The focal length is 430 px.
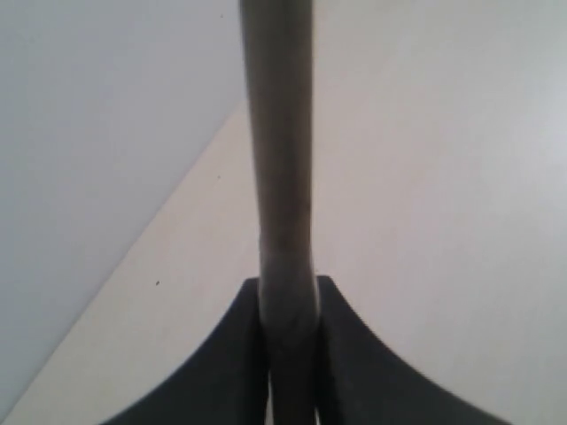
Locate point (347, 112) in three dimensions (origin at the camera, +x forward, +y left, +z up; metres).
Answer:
(0.381, -0.057, 0.070)

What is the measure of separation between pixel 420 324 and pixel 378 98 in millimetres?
208

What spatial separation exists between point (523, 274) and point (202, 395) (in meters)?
0.210

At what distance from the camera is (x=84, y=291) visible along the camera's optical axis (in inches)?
14.63

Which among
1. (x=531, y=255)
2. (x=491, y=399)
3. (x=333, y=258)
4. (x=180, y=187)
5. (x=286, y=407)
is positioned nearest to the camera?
(x=286, y=407)

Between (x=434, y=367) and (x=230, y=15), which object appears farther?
(x=230, y=15)

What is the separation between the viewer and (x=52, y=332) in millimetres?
356

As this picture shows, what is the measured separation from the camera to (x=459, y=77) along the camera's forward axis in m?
0.348

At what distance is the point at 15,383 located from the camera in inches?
13.20

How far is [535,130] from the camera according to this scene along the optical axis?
0.282m

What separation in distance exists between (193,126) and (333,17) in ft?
0.725

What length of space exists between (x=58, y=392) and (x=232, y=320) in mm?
292

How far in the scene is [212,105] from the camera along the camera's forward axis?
44.6cm

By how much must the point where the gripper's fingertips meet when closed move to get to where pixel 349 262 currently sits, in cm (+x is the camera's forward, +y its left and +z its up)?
(15.7, -4.1, -1.2)

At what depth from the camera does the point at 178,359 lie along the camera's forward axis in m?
0.287

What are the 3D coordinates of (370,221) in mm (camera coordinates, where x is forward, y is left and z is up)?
(291, -59, -19)

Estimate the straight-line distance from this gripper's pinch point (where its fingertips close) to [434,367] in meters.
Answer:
0.132

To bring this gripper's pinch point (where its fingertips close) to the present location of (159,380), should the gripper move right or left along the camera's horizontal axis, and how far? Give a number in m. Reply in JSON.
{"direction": "left", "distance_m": 0.081}

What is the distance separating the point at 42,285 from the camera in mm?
342

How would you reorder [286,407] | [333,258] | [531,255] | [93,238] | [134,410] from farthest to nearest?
[93,238] > [333,258] > [531,255] > [286,407] > [134,410]

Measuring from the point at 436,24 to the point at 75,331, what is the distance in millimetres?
413

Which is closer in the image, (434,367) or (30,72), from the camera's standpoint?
(434,367)

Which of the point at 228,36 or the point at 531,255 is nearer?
the point at 531,255

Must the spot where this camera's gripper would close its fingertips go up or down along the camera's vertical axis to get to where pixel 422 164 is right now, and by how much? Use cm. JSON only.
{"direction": "up", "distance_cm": 5.2}

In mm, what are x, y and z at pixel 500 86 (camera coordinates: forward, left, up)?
(321, -160, 78)

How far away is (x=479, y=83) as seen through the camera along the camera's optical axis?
0.333 metres

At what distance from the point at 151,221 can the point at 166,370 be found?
0.154 m
